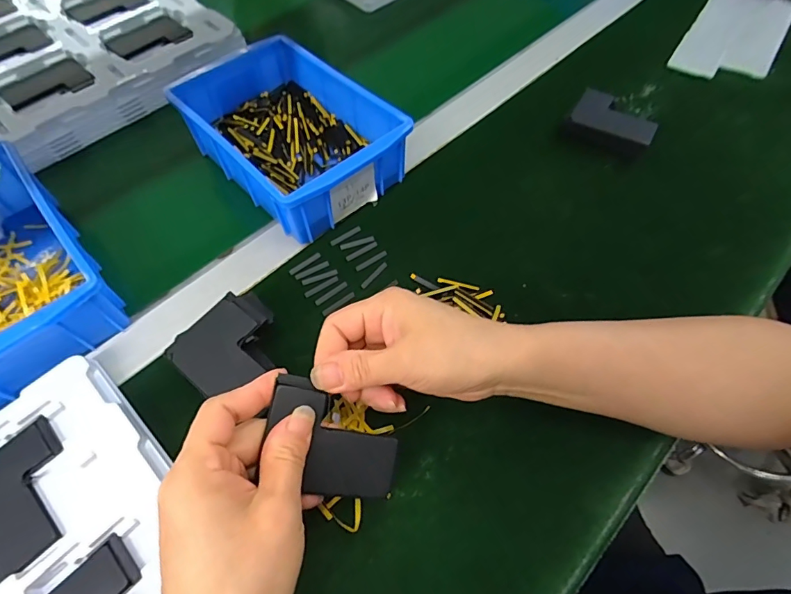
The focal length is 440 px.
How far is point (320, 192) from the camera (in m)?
0.380
